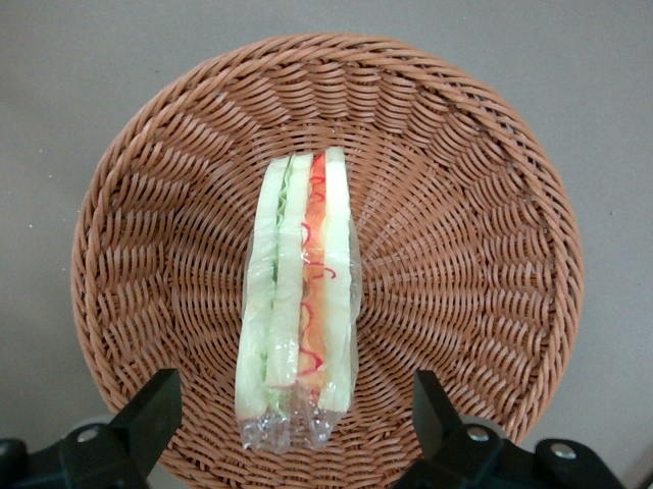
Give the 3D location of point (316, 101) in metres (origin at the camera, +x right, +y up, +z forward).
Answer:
(-0.007, 0.089, 0.236)

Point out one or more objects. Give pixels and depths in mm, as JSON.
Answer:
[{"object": "sandwich", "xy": [300, 307], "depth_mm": 174}, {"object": "reddish-brown wicker basket", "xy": [479, 234], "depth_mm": 262}]

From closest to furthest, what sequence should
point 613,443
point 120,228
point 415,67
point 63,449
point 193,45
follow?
point 63,449
point 415,67
point 120,228
point 193,45
point 613,443

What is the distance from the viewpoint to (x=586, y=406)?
0.297 m

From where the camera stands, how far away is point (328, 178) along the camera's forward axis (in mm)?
218

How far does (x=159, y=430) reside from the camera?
0.427 ft

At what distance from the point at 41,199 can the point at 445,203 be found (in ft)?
0.904

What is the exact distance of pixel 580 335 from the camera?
28.8 centimetres

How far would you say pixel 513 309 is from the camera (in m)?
0.249

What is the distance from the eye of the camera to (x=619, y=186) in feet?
0.885

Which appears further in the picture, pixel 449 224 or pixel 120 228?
pixel 449 224

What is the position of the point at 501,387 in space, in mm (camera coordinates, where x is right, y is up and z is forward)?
(108, -87, 247)

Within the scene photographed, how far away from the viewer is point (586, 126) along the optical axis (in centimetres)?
26.3

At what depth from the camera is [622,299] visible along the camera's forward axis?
28.3cm

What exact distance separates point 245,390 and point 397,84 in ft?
0.559

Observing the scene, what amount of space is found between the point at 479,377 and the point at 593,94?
0.664 ft

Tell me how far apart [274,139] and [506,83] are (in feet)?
0.513

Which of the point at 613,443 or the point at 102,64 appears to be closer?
the point at 102,64
